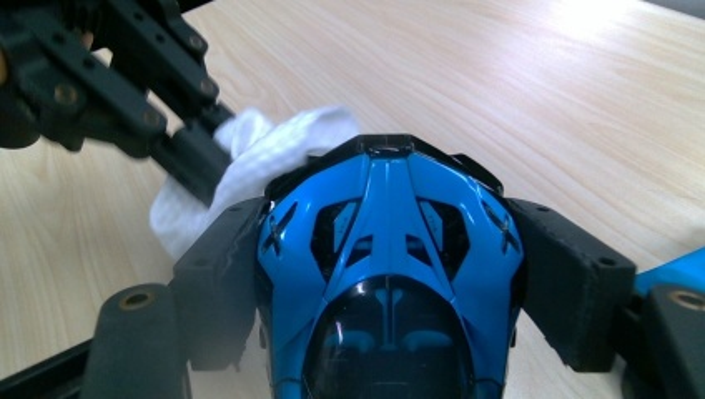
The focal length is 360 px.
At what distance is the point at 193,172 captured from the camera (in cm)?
12.4

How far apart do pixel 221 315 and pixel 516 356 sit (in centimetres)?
16.6

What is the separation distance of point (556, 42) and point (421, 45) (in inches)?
4.68

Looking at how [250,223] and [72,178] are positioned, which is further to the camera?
[72,178]

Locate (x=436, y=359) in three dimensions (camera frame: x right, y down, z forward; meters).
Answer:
(0.017, 0.033, 0.073)

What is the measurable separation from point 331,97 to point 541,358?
0.791 ft

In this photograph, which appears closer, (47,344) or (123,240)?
(47,344)

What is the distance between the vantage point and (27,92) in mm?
100

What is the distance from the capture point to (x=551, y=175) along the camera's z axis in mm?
239

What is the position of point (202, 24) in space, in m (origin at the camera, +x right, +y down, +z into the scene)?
(-0.174, -0.203, 0.417)

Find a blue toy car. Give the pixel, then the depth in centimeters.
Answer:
(391, 241), 7.5 centimeters

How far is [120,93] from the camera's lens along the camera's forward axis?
4.45 inches

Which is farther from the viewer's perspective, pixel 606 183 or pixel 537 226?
pixel 606 183

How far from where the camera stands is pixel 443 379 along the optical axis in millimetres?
73

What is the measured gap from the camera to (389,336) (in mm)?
72

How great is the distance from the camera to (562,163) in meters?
0.24

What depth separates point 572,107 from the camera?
274 millimetres

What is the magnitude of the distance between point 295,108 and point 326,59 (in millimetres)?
72
